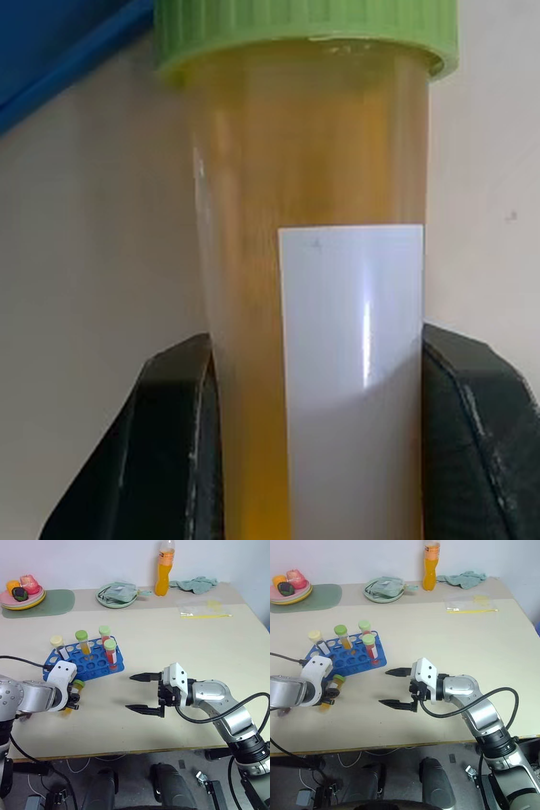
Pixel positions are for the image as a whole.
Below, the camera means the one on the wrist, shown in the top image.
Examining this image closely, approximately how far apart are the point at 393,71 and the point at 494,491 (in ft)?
0.141

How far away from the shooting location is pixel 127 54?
0.348 feet

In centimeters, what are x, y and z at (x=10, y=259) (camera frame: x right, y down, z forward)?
(-3.8, -0.2, 10.9)

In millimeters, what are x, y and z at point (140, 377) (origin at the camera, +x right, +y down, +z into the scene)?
(-14, 12, 81)

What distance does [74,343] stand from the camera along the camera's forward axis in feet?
0.358

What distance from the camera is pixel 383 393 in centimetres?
8.0

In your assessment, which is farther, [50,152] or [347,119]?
[50,152]

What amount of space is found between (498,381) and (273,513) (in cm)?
2.8

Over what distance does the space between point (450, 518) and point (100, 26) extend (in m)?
0.073

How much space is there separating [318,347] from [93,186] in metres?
0.047

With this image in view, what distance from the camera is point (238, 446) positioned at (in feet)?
0.273

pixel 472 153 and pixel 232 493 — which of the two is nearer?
pixel 232 493

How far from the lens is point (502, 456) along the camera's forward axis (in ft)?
0.224

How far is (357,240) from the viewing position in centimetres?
7.9

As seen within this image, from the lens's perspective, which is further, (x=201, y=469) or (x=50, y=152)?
(x=50, y=152)

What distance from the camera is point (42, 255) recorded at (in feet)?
0.356

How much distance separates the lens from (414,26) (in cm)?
7.9
